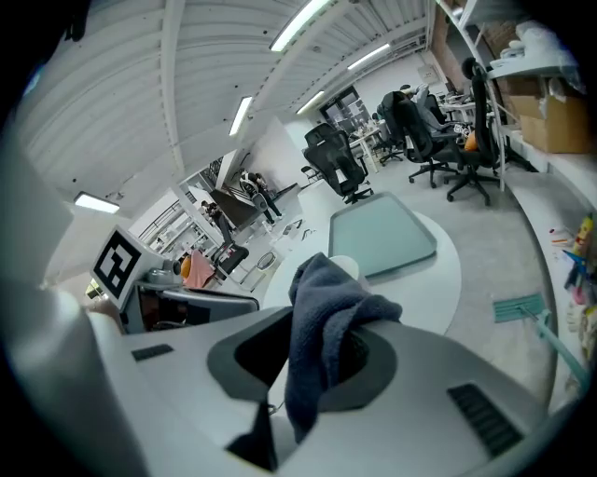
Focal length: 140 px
(1) What depth would a depth sensor at the camera report for the spot at pixel (279, 147) in feet? Just the number.
Solution: 13.9
(2) What's the camera depth reading for the spot at pixel (267, 134) in feet? Just the number.
Solution: 13.2
(3) Tell me how far into the scene the spot at pixel (288, 170) sits, measured from the camera. Report lengths in feet. Just the number.
Solution: 15.3
(4) which one is more distant the spot at pixel (340, 177) or the dark blue cloth @ (327, 313)
Solution: spot at pixel (340, 177)
(5) Could you work out the distance between the spot at pixel (405, 191) and the dark blue cloth @ (327, 313) in feet? Just the number.
Solution: 6.6
(6) Camera-to-spot at pixel (405, 191) range in feet? Just the number.
Solution: 4.9
